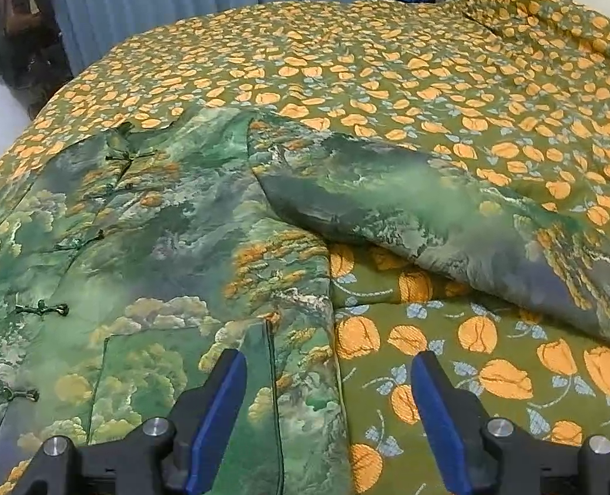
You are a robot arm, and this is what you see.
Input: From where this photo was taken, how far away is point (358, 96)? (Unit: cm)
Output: about 59.8 cm
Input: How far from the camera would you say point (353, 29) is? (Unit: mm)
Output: about 1007 mm
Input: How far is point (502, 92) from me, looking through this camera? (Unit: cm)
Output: about 59.3 cm
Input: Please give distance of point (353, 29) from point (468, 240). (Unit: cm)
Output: about 101.8 cm
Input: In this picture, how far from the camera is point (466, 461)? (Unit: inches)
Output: about 2.5 in
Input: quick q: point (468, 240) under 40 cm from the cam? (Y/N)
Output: Y
